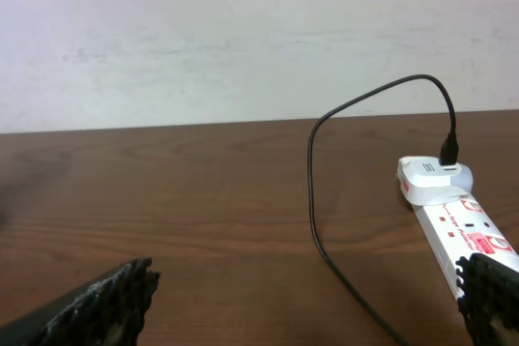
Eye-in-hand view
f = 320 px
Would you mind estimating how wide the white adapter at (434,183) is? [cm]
About 5.2 cm
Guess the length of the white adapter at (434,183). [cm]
About 7.4 cm
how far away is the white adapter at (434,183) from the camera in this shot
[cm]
About 32.7 cm
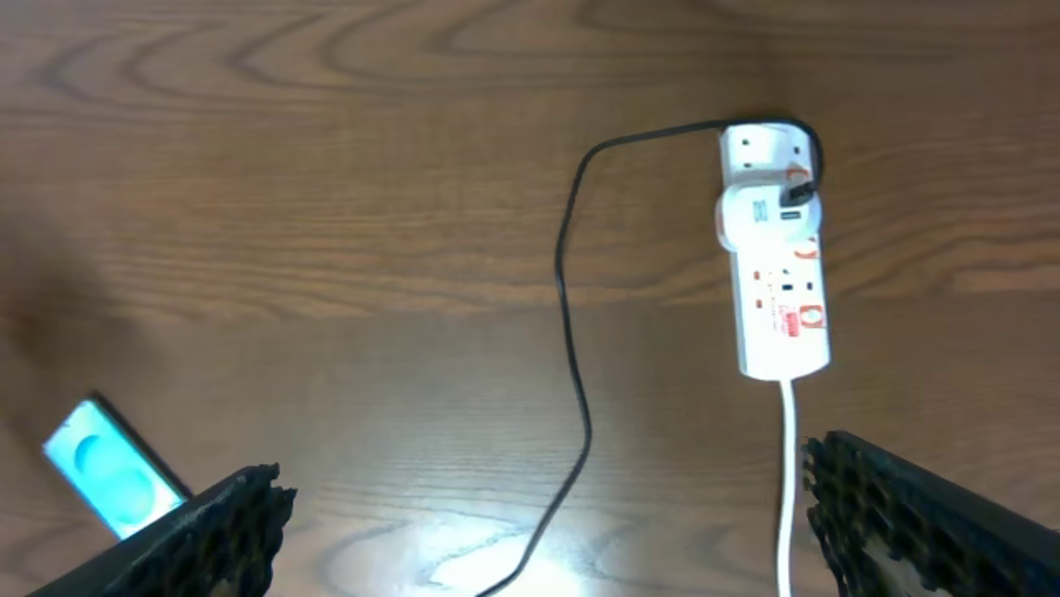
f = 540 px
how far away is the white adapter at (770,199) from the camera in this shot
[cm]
About 39.1 cm
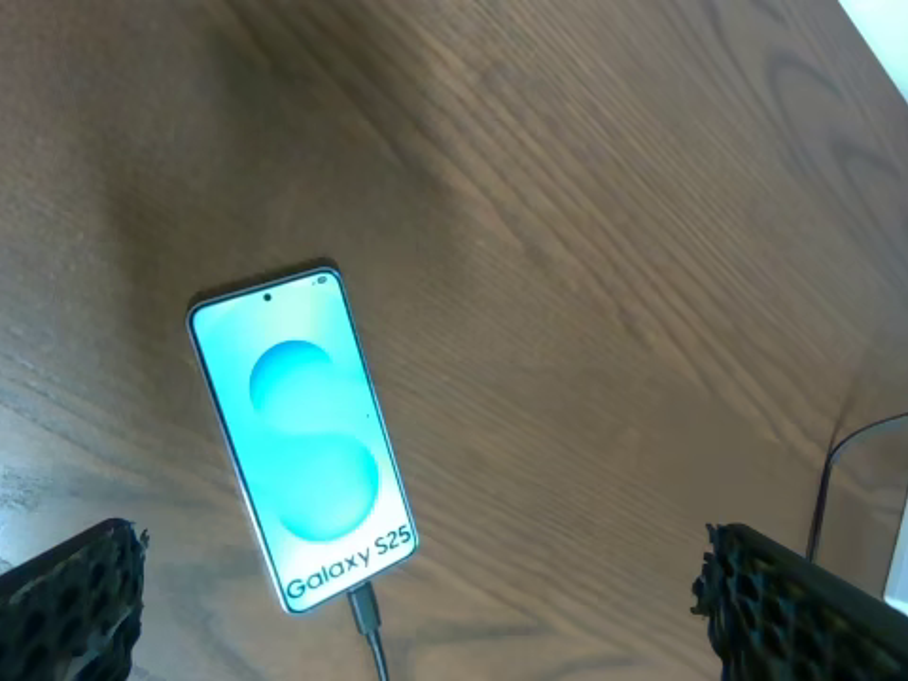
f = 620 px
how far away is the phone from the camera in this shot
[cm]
About 26.8 cm
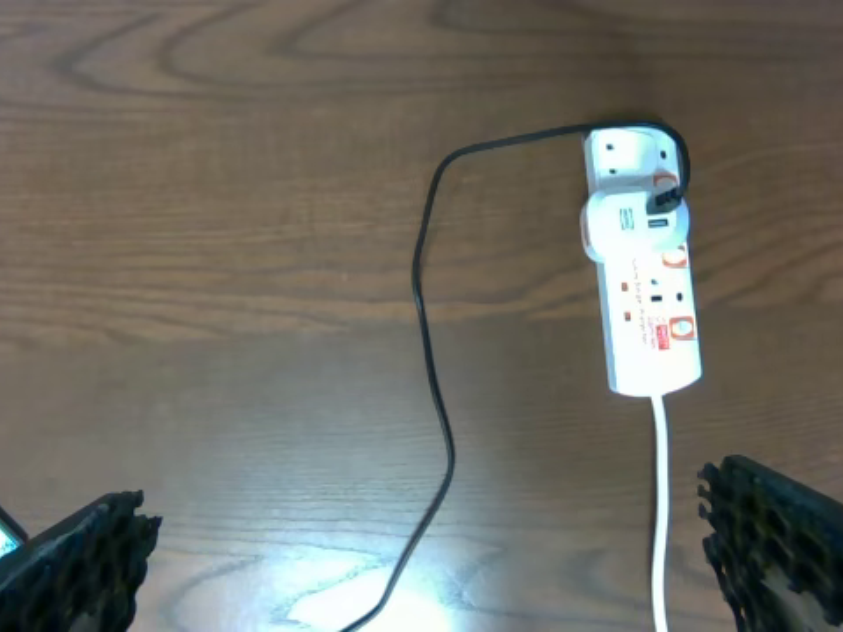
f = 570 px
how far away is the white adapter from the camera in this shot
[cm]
About 39.5 cm
